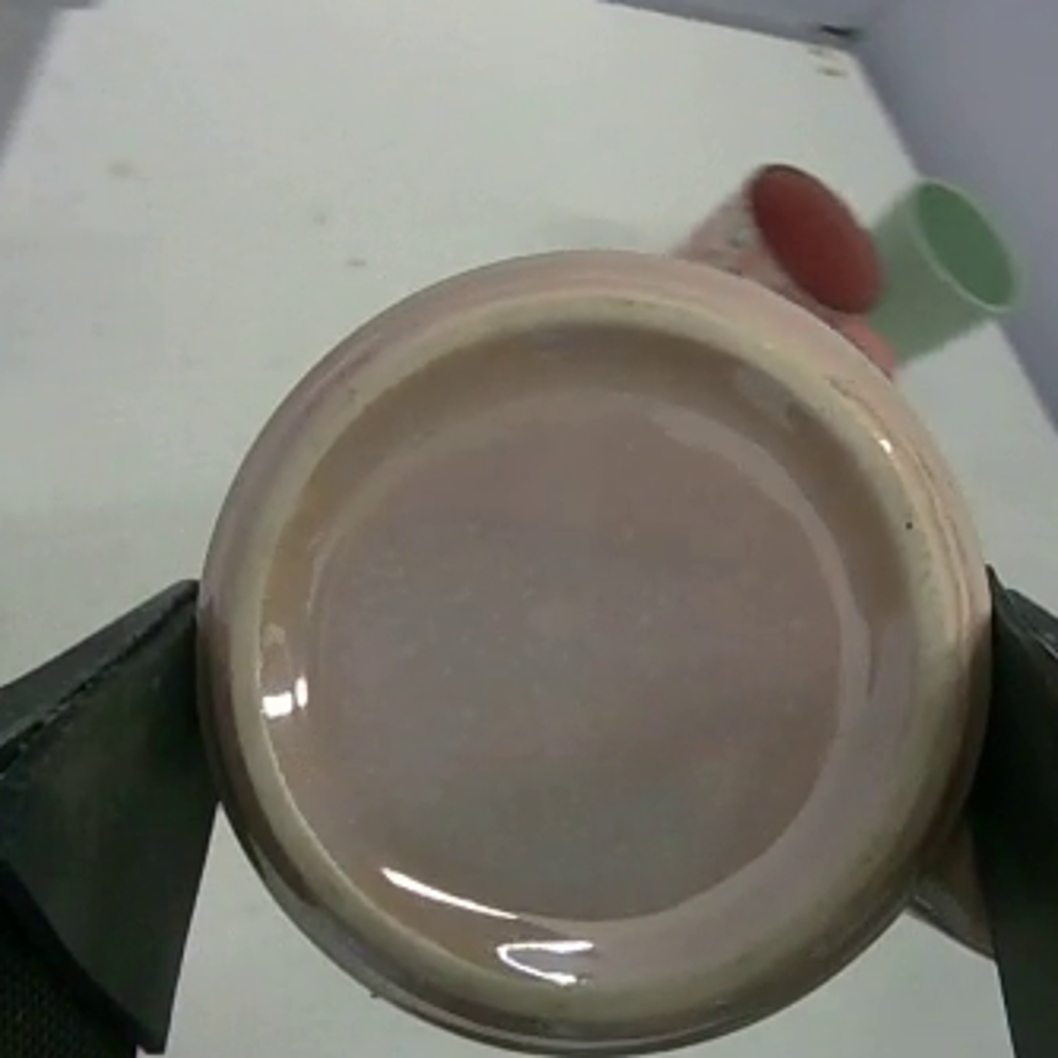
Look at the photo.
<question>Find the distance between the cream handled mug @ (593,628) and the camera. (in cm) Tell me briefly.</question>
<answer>Its depth is about 13 cm.</answer>
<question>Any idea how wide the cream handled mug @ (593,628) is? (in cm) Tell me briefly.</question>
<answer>My estimate is 8 cm.</answer>
